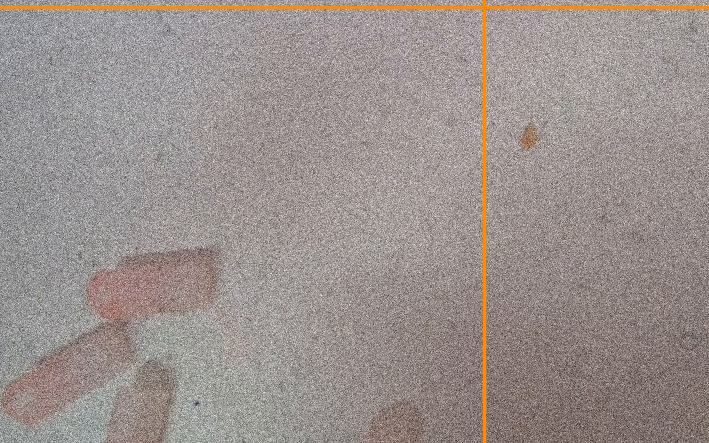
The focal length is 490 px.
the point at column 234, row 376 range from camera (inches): 6.4
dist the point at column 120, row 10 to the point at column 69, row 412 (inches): 5.6
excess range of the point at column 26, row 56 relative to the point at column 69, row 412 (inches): 1.6
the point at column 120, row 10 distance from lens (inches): 8.2
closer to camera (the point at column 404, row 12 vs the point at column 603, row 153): point at column 603, row 153
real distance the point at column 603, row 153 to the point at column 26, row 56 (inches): 8.7
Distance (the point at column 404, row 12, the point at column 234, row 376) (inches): 5.3
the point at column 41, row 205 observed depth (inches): 7.6
